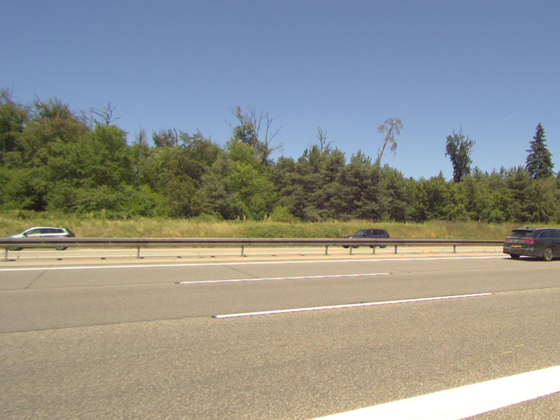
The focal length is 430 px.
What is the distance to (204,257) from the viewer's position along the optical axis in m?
15.2

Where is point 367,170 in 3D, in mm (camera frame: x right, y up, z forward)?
(13285, 5820, 63455)

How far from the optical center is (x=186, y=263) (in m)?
13.2

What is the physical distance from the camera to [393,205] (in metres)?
72.8

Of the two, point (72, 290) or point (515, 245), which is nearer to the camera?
point (72, 290)

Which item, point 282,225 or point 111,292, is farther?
point 282,225

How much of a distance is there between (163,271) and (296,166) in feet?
199

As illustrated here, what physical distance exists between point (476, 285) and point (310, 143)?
6420cm

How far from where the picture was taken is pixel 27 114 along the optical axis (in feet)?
240

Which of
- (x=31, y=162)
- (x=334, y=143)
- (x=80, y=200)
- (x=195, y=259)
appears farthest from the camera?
(x=334, y=143)

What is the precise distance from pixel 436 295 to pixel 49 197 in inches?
2216

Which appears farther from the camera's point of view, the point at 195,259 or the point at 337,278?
the point at 195,259

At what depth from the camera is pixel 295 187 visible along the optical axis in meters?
66.9

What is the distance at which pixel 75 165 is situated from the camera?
57.8 m

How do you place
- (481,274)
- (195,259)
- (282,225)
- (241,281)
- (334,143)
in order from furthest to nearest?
(334,143), (282,225), (195,259), (481,274), (241,281)

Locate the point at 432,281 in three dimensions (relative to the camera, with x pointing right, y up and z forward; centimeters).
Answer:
(369, -166, 991)

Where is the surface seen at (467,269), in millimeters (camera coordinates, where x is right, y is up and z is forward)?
(5859, -1764, 12692)

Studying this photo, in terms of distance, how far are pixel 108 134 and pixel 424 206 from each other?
46.7 meters

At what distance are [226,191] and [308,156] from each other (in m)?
19.2

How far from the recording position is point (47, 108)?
7196cm

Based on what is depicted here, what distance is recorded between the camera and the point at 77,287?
29.0ft

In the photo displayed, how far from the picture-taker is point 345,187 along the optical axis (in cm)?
6375

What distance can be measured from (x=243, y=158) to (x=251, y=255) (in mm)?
59914
